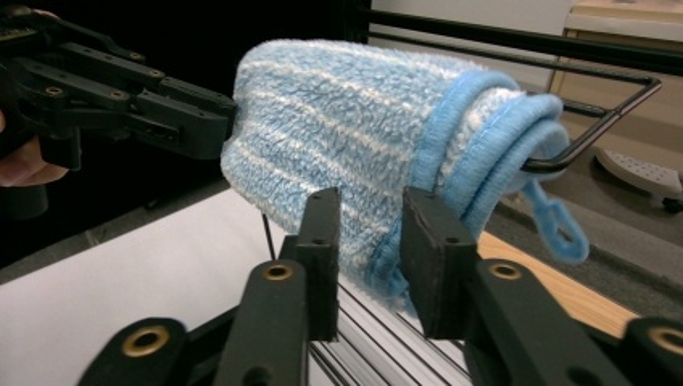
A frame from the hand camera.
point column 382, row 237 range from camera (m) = 0.13
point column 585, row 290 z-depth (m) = 0.40
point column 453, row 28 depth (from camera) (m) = 1.04
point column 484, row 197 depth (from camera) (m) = 0.12
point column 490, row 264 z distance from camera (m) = 0.07
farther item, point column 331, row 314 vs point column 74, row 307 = point column 74, row 307
